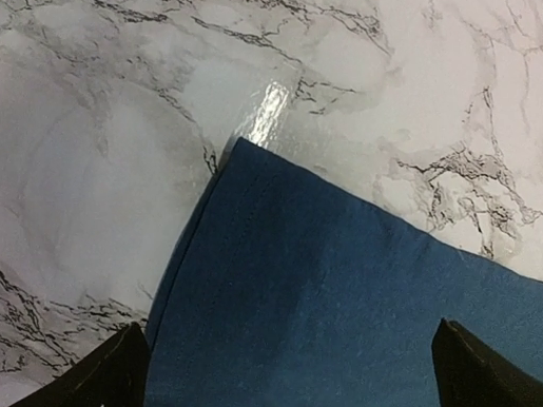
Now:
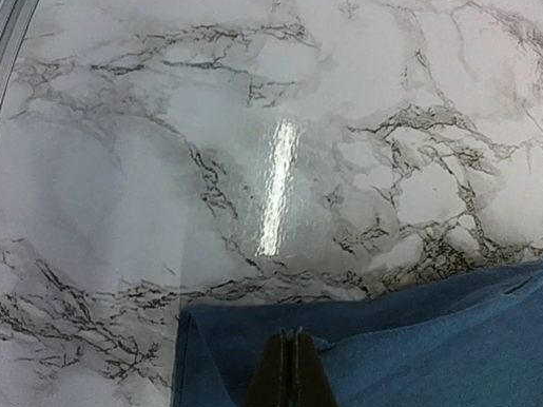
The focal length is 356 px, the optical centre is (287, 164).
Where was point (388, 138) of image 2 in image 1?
[433, 182]
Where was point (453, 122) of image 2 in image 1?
[497, 177]
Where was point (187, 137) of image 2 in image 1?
[203, 130]
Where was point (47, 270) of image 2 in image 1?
out of view
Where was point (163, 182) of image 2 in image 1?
[160, 184]
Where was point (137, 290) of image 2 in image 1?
[102, 309]
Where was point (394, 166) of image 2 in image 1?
[431, 214]
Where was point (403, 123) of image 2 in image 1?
[452, 168]
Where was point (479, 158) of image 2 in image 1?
[508, 219]
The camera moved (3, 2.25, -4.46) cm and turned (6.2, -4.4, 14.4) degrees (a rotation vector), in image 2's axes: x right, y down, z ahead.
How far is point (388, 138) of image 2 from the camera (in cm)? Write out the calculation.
Same point in image 1: (433, 182)
Lens distortion: too large to triangulate
Depth: about 21.3 cm
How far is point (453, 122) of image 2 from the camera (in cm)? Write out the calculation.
Same point in image 1: (497, 177)
Lens distortion: too large to triangulate
Depth: about 23.1 cm
